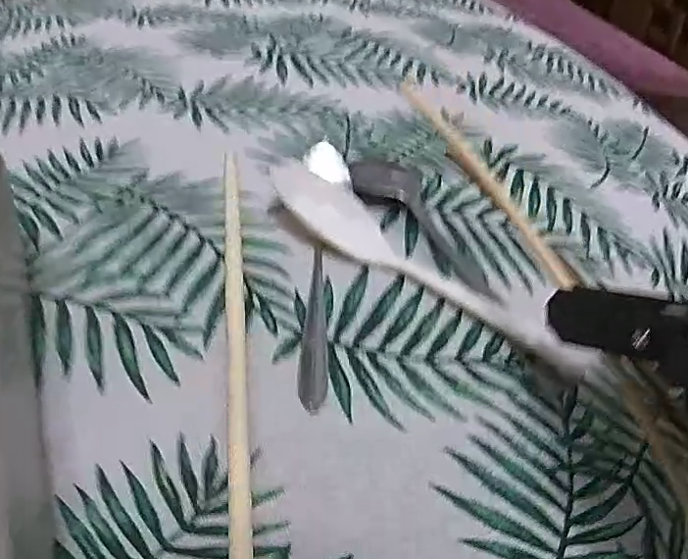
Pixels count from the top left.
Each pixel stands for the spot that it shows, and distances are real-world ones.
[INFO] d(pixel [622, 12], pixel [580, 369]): 1.43 m
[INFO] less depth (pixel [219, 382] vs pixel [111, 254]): Pixel [219, 382]
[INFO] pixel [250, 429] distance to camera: 0.19 m
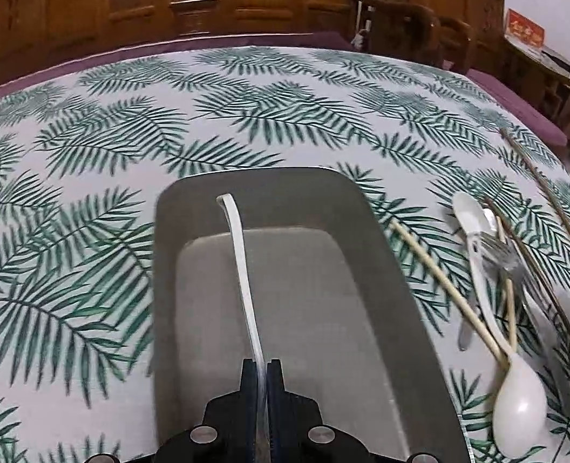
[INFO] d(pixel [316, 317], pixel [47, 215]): 0.24 m
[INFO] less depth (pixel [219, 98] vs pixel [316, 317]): Pixel [316, 317]
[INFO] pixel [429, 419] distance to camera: 0.13 m
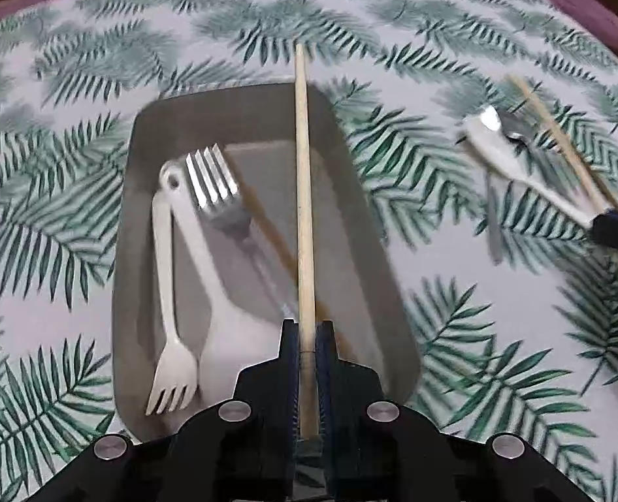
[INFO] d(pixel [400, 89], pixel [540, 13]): 0.43 m
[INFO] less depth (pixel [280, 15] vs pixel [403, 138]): Pixel [403, 138]
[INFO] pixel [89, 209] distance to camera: 0.25 m
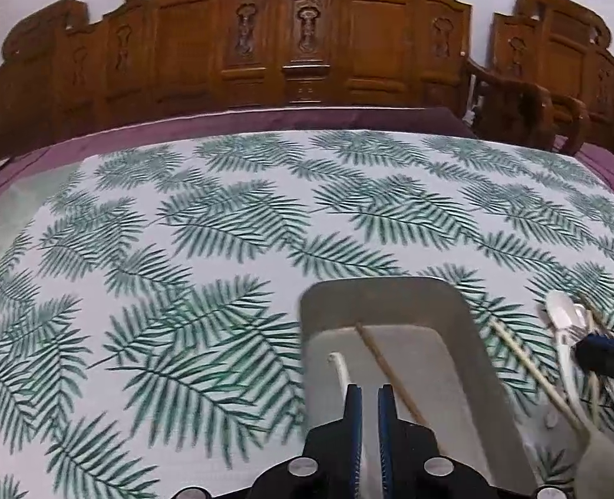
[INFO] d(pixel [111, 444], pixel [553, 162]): 0.86 m
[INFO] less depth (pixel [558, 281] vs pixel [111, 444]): Pixel [111, 444]
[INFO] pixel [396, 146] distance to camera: 0.62 m
